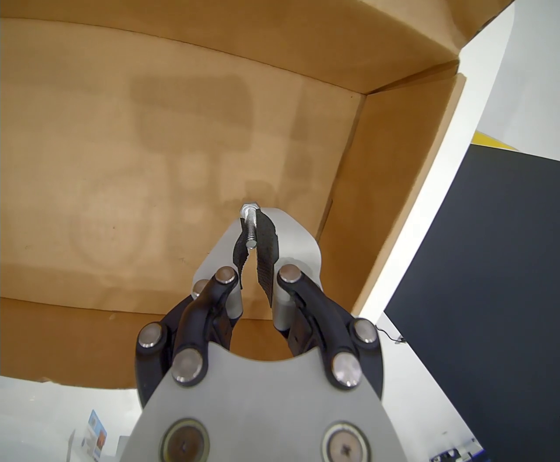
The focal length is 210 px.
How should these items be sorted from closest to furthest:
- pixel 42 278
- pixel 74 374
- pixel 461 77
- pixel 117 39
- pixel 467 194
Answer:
pixel 461 77 < pixel 117 39 < pixel 74 374 < pixel 42 278 < pixel 467 194

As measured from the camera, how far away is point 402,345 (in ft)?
5.156

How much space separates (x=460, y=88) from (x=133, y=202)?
19.1cm

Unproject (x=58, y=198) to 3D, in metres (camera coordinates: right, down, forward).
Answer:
(-0.142, -0.018, 0.138)

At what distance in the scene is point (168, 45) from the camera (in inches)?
4.34

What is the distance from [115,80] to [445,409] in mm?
4000

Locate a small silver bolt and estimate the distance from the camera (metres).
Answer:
[250, 228], 0.127 metres

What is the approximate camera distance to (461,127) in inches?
6.07

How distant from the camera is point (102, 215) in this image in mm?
148

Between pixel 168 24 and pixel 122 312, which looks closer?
pixel 168 24

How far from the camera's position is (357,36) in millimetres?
79

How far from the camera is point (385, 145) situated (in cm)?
11.1

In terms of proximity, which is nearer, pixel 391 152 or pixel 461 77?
pixel 461 77

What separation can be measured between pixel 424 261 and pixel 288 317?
0.917 metres

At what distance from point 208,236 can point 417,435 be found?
11.849 feet

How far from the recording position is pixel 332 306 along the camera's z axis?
0.076m

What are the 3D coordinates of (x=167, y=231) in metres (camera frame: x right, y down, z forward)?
(-0.076, 0.005, 0.159)

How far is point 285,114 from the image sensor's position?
0.432 feet
